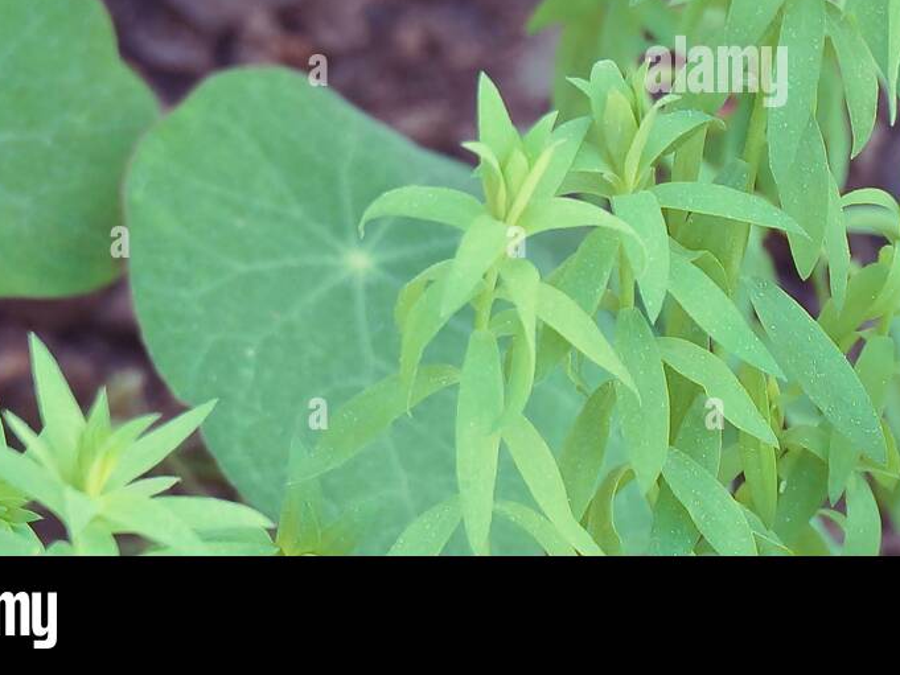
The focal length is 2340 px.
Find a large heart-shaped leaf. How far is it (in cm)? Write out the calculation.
Pixel: (294, 285)
Endpoints: (205, 83), (405, 526)
Size in pixels = sqrt((405 - 205)**2 + (526 - 83)**2) = 486 px
Actual size ~ 8.2 cm
Distance from the camera = focal length * actual size / size in pixels = 2340 * 8.2 / 486 = 39.5 cm
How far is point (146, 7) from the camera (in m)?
0.54
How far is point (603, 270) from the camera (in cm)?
29.8
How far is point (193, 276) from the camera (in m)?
0.39
